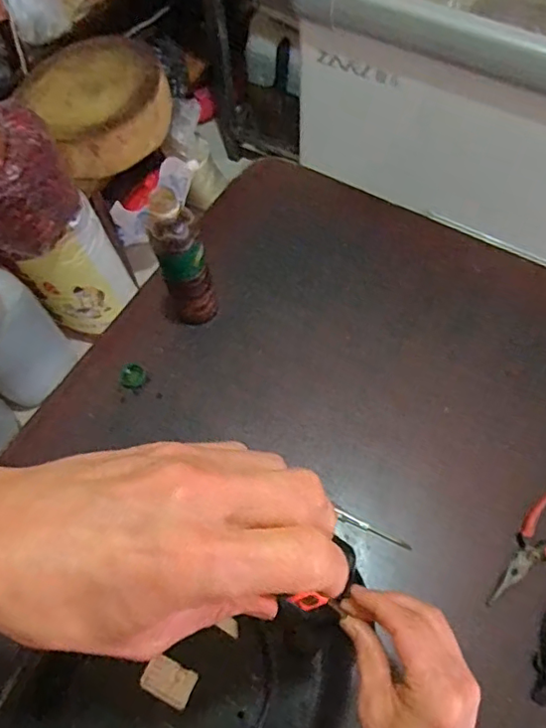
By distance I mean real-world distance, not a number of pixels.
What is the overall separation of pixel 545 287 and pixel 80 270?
3.317ft

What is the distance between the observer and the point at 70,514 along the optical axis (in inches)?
7.87

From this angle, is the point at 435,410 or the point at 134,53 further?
the point at 134,53

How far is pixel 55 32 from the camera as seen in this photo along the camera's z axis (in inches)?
55.62

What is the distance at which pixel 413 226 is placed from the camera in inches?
33.30

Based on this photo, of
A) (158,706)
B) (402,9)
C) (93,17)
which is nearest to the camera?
(158,706)

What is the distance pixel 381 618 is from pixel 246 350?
0.45 metres

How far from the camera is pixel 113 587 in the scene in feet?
0.62

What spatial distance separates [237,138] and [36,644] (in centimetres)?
201.2

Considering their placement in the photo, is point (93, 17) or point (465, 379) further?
point (93, 17)

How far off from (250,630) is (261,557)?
0.776 ft

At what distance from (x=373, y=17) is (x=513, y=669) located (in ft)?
3.66

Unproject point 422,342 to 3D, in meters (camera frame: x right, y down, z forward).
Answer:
(0.200, -0.029, 0.746)

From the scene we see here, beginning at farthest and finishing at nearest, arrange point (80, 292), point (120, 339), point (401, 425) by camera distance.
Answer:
1. point (80, 292)
2. point (120, 339)
3. point (401, 425)

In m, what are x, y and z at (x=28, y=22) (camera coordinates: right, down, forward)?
(-0.586, -0.818, 1.347)

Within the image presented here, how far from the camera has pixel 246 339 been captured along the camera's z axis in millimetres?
763

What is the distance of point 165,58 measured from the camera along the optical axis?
1.84 metres

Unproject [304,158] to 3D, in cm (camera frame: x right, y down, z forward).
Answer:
(7.9, -51.5, 140.7)

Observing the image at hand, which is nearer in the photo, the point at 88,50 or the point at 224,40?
the point at 88,50

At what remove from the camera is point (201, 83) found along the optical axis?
1.95m

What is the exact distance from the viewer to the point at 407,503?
25.62 inches

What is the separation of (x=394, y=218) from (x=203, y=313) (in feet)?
1.13

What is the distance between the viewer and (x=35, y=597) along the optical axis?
0.630 ft
